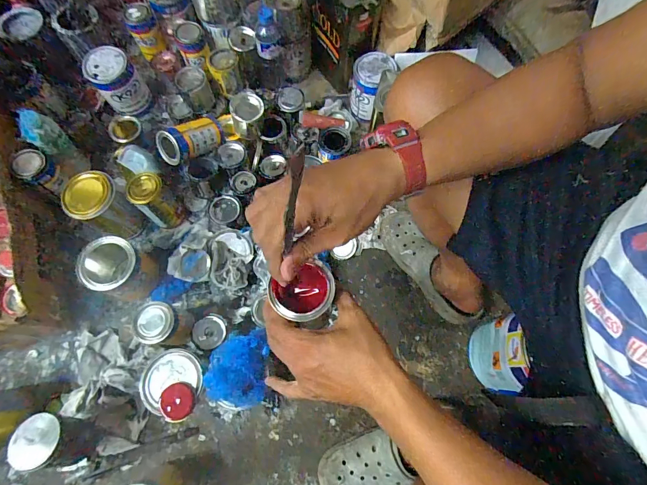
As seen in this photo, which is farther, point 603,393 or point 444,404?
point 444,404

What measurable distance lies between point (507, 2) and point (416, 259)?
61.5 cm

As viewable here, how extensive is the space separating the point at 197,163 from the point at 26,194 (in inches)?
13.37

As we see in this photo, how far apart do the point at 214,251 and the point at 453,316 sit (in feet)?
1.712

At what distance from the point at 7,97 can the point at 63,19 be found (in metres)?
0.230

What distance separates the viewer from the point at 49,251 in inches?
28.23

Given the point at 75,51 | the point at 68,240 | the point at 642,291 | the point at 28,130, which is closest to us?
the point at 642,291

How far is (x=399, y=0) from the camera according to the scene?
2.620ft

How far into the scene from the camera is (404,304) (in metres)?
0.771

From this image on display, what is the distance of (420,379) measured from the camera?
71.8 cm

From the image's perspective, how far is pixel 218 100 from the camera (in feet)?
2.740

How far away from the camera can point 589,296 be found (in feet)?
1.063

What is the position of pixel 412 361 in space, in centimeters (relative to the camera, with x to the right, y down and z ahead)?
(18.9, 25.2, 73.1)

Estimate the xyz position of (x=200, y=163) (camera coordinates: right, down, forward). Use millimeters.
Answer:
(-279, -179, 781)

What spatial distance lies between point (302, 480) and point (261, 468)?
81mm

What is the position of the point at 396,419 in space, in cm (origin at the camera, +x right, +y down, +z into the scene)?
(6.4, 15.6, 30.3)

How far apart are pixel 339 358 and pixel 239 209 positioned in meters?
0.516

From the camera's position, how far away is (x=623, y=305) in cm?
30.7

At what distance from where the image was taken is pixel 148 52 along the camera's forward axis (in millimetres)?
906

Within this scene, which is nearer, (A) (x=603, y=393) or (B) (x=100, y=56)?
(A) (x=603, y=393)

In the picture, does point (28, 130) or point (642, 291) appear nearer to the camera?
point (642, 291)

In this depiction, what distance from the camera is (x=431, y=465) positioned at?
0.272 metres

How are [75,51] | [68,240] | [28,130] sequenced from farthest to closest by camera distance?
[75,51] > [68,240] > [28,130]
